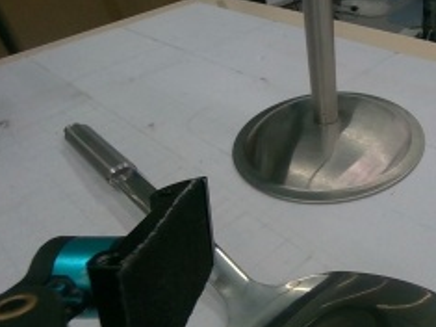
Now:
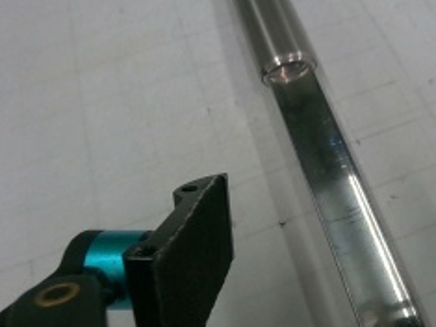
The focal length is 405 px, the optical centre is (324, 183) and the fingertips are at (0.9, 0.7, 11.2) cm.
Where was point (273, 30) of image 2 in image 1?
[106, 158]
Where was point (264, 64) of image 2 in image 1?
[106, 174]
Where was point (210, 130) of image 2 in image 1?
[83, 217]
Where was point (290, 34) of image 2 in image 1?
[117, 158]
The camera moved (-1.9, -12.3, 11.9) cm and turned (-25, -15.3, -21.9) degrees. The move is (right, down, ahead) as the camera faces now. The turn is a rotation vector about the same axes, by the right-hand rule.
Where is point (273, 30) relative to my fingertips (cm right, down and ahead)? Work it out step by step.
In image 1: (106, 158)
Lens distortion: small
Corrected for the turn = (106, 158) rotated by (25, 15.3, 21.9) degrees = (266, -90)
Disparity in y = -90 - 30 = -120 px
Pixels from centre = -90 - 183 = -273 px
Depth = (focal length * move down - pixels from centre * move ahead) / disparity = (405 * (-12.3) - (-273) * 11.9) / (-120) = (-4981.5 - (-3248.7)) / (-120) = -1732.8 / (-120) = 14.4 cm
Right of the camera = (x - centre x) * depth / focal length = (273 - 324) * 14.4 / 405 = -1.8 cm
Down from the camera = (y - centre y) * depth / focal length = (30 - 183) * 14.4 / 405 = -5.4 cm
From the fingertips = (right, down, depth) - fingertips = (-1.8, -5.4, 14.4) - (0.9, 0.7, 11.2) = (-2.7, -6.1, 3.2) cm
Between the fingers? no
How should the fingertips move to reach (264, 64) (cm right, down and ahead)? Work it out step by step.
In image 1: (106, 174)
Lens distortion: small
Corrected for the turn = (106, 174) rotated by (25, 15.3, 21.9) degrees = (262, -71)
Disparity in y = -71 - 64 = -135 px
Pixels from centre = -71 - 183 = -254 px
Depth = (focal length * move down - pixels from centre * move ahead) / disparity = (405 * (-12.3) - (-254) * 11.9) / (-135) = (-4981.5 - (-3022.6)) / (-135) = -1958.9 / (-135) = 14.5 cm
Right of the camera = (x - centre x) * depth / focal length = (264 - 324) * 14.5 / 405 = -2.1 cm
Down from the camera = (y - centre y) * depth / focal length = (64 - 183) * 14.5 / 405 = -4.3 cm
From the fingertips = (right, down, depth) - fingertips = (-2.1, -4.3, 14.5) - (0.9, 0.7, 11.2) = (-3.0, -5.0, 3.3) cm
Between the fingers? no
